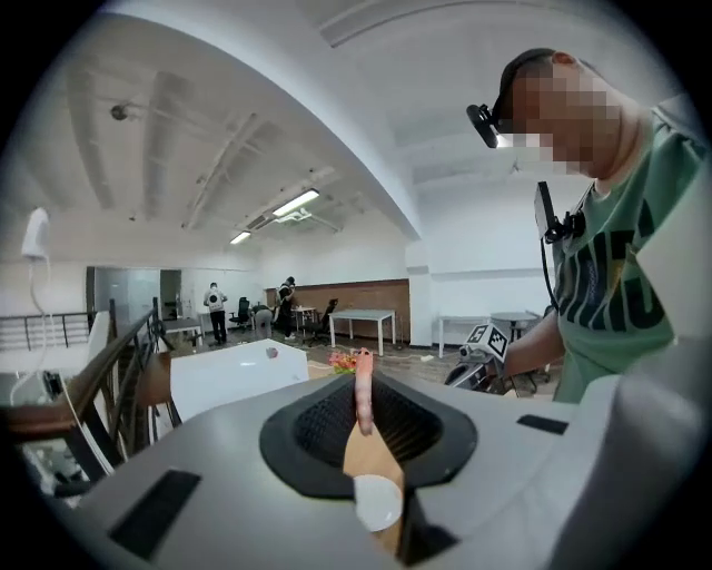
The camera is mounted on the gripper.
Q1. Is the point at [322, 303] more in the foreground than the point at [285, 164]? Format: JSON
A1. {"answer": false}

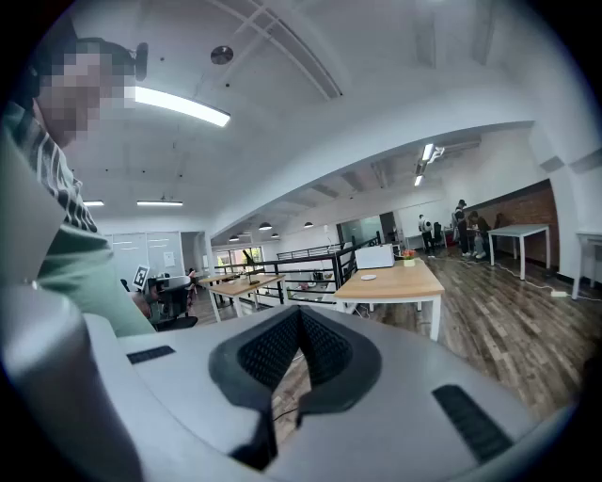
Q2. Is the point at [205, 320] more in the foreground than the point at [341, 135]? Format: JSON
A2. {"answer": false}

